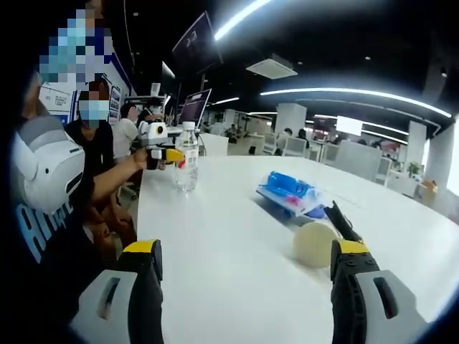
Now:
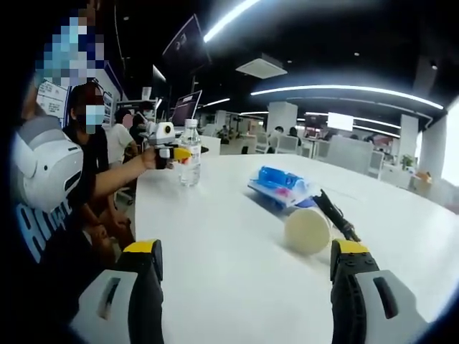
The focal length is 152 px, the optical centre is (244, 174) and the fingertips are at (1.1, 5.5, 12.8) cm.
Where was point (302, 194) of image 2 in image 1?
[312, 203]
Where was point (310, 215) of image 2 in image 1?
[321, 229]
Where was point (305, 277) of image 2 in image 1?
[311, 291]
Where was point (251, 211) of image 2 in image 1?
[257, 218]
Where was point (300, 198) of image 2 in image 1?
[310, 207]
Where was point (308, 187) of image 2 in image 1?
[318, 196]
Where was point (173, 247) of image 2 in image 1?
[174, 248]
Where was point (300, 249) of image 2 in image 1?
[308, 262]
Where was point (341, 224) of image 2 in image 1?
[350, 236]
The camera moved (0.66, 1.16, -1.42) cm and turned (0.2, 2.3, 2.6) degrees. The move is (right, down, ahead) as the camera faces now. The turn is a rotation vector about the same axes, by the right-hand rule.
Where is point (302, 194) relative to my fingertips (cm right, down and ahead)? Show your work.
Same point in image 1: (312, 203)
Lens distortion: small
With the camera's turn undone = (312, 203) rotated by (-0.2, -2.3, -2.6) degrees = (306, 200)
Shift in y = 200 - 194 = 6 px, too small to triangulate
Depth ≈ 31.5 cm
Right of the camera ≈ 12.7 cm
Down from the camera ≈ 4.5 cm
From the fingertips = (right, down, depth) - fingertips = (12.7, 4.5, 31.5) - (1.1, 5.5, 12.8) = (11.6, -1.0, 18.7) cm
Between the fingers? no
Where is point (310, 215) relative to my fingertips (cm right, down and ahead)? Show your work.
Same point in image 1: (321, 229)
Lens distortion: too large to triangulate
Depth ≈ 19.3 cm
Right of the camera ≈ 9.2 cm
Down from the camera ≈ 5.8 cm
From the fingertips = (right, down, depth) - fingertips = (9.2, 5.8, 19.3) - (1.1, 5.5, 12.8) = (8.1, 0.3, 6.5) cm
Between the fingers? no
